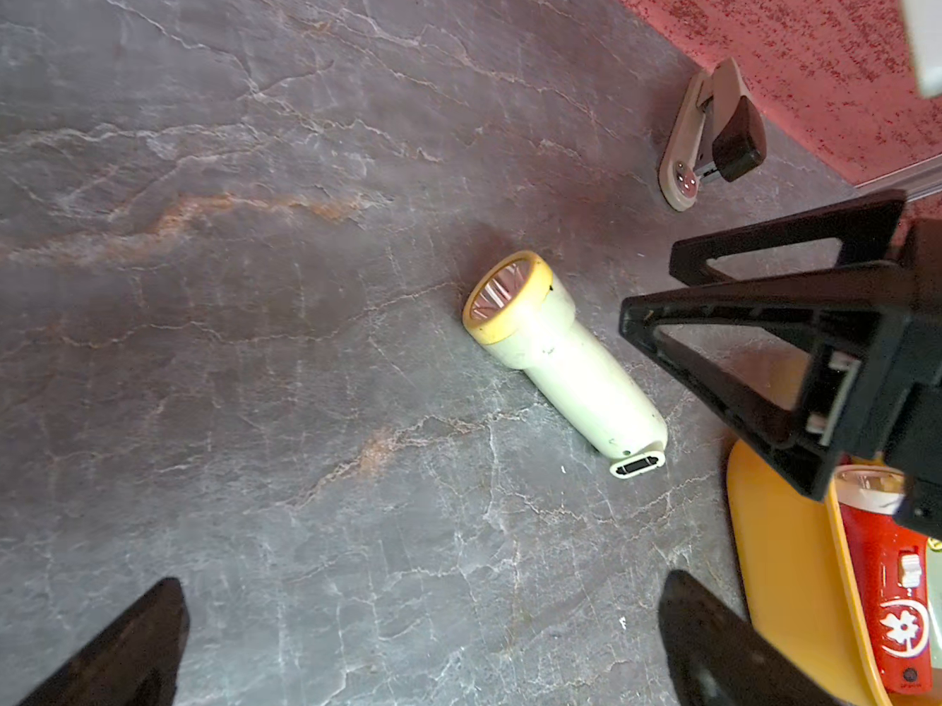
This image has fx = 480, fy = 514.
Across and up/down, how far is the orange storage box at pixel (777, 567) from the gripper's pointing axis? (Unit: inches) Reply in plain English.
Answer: Aligning the claw with the orange storage box at pixel (777, 567) in the gripper's frame takes 8.2 in to the right and 6.1 in down.
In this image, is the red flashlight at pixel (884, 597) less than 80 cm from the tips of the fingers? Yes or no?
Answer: yes
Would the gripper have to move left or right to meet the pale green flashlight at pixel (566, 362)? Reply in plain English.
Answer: Measured against the claw, the pale green flashlight at pixel (566, 362) lies right.
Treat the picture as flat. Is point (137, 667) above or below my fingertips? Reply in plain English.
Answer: In the picture, point (137, 667) is below the fingertips.
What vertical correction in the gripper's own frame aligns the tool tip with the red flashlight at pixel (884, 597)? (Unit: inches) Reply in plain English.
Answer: For the arm to point straight at the red flashlight at pixel (884, 597), its up/down shift in the gripper's own frame is 6.4 in down.
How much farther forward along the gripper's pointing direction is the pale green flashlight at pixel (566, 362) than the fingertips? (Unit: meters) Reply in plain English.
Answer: Along the tool axis, the pale green flashlight at pixel (566, 362) sits beyond the tool tip by 0.123 m.
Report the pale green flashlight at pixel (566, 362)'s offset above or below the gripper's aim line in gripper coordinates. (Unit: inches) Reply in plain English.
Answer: In gripper coordinates, the vertical correction needed to align with the pale green flashlight at pixel (566, 362) is 0.9 in down.
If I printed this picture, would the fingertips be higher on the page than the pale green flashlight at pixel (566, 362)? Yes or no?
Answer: No.
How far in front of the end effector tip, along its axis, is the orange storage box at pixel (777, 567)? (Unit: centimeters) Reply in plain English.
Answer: The orange storage box at pixel (777, 567) lies ahead of the gripper tips, along the gripper axis, by 12.7 cm.
